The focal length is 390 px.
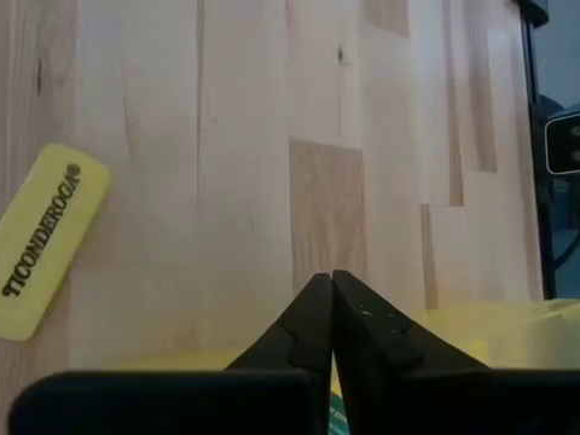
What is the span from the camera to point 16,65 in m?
0.12

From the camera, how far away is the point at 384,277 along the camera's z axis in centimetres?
19.8

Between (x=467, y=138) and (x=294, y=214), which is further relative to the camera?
(x=467, y=138)

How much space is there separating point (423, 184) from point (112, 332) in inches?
6.71

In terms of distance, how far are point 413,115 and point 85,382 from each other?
0.713 feet

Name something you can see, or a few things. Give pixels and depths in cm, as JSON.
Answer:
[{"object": "short yellow stick marked TICONDEROGA", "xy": [27, 244], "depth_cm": 11.4}]

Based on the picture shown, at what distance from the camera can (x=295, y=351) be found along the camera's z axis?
0.207 feet

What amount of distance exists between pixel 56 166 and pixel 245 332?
8.9 centimetres

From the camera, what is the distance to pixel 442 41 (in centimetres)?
24.0

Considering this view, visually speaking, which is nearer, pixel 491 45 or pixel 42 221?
pixel 42 221

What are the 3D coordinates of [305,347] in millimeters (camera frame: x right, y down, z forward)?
(3, 22, 65)

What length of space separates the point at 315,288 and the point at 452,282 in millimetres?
159

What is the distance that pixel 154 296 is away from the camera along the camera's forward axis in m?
0.14

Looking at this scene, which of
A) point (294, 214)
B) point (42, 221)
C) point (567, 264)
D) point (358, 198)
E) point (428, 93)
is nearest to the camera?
point (42, 221)

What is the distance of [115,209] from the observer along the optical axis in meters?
0.14

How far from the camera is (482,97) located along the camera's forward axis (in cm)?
25.7

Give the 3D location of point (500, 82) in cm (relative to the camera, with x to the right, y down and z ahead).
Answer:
(14.8, -9.5, 27.1)

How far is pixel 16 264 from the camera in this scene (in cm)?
11.2
